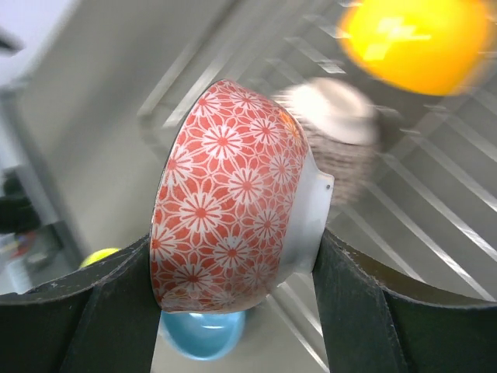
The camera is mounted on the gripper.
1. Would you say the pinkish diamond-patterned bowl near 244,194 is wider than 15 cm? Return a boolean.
false
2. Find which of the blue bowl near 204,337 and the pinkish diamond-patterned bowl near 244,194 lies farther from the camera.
the blue bowl
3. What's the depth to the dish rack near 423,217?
29.5 cm
